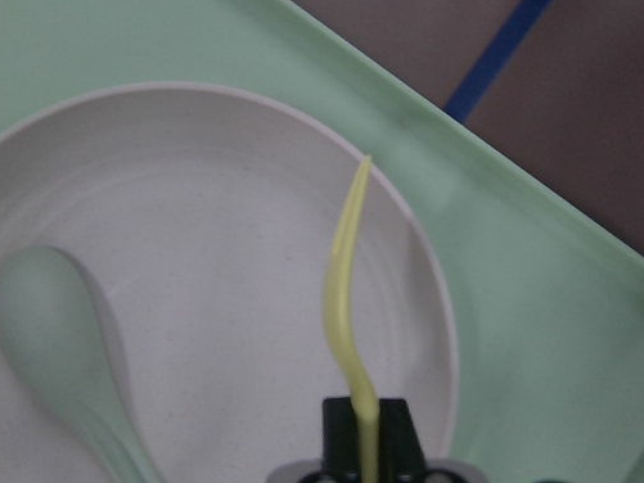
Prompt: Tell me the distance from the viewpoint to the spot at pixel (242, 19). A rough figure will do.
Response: 9 in.

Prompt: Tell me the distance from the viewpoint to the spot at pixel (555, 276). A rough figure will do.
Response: 9 in.

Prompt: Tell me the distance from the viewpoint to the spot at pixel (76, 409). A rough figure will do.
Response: 9 in.

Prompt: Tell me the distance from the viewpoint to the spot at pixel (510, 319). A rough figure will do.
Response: 9 in.

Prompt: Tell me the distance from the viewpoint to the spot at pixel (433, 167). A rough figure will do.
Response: 9 in.

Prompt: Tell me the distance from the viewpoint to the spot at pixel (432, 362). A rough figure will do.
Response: 8 in.

